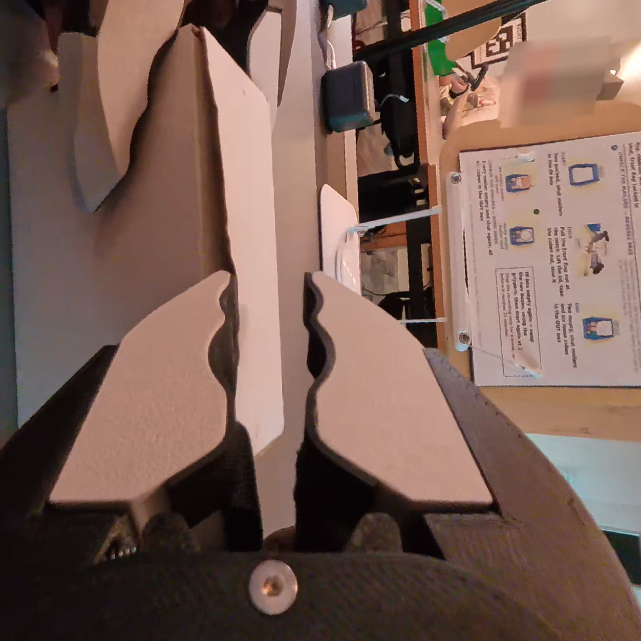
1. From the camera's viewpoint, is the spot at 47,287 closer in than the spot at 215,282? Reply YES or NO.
NO
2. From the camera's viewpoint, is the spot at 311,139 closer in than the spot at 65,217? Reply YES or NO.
NO
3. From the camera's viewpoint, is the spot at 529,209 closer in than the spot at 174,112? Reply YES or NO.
NO
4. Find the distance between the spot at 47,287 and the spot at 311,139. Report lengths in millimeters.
429 mm
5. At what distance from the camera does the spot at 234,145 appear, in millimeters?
149 mm
